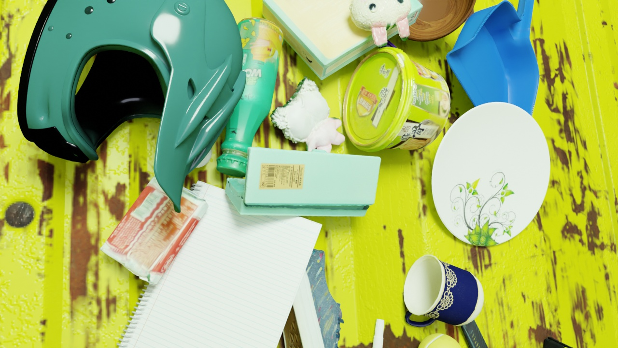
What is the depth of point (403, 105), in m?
0.585
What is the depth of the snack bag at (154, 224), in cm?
53.6
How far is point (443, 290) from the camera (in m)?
0.599
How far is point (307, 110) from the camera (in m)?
0.616
